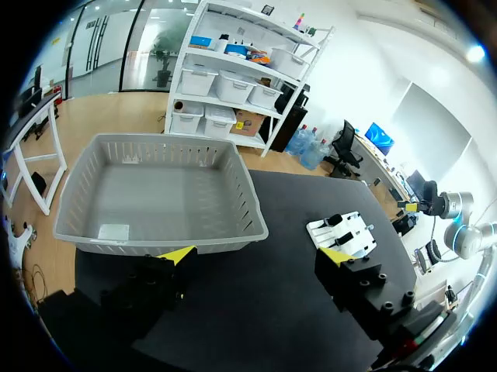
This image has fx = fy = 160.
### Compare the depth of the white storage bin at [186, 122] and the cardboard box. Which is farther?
cardboard box

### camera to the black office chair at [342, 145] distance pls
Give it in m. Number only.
2.176

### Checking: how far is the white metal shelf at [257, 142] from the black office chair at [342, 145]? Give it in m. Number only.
1.336

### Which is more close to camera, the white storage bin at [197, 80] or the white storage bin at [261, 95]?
white storage bin at [197, 80]

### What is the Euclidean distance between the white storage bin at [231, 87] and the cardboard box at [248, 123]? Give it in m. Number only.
0.588

